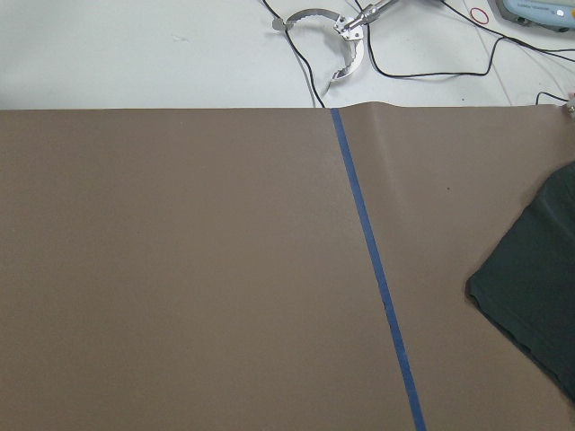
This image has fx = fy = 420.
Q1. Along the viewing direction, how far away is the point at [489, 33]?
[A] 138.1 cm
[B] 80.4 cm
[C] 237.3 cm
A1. B

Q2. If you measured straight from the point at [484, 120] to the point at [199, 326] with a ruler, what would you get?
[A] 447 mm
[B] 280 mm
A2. A

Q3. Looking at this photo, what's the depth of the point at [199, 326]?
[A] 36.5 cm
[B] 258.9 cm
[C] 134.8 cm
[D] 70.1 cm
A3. A

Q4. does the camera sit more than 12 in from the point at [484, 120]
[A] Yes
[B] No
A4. A

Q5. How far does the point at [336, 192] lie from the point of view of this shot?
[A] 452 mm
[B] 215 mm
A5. A

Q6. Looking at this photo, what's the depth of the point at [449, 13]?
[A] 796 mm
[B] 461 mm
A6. A

